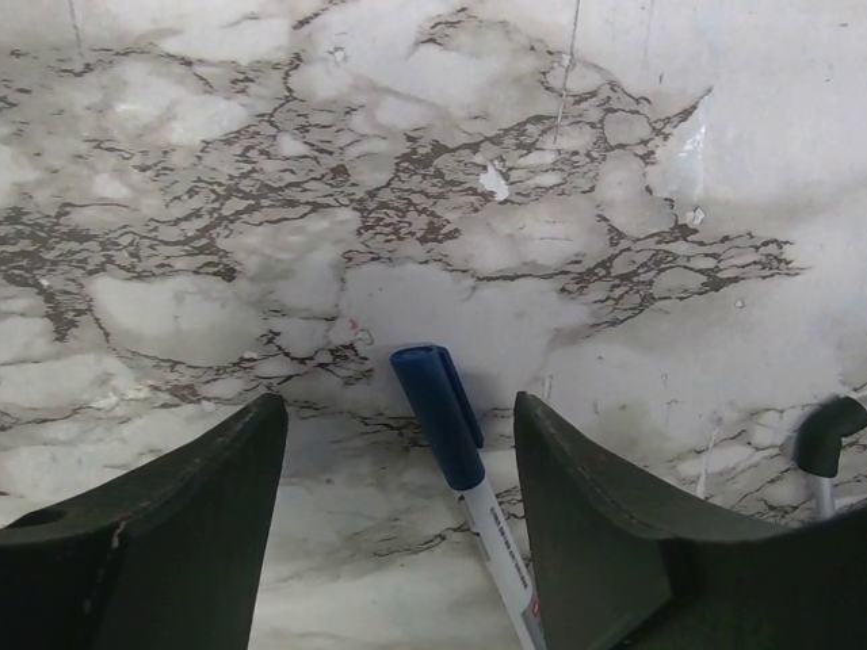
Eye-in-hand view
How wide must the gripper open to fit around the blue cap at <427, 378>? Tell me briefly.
Somewhere near 0.014 meters.
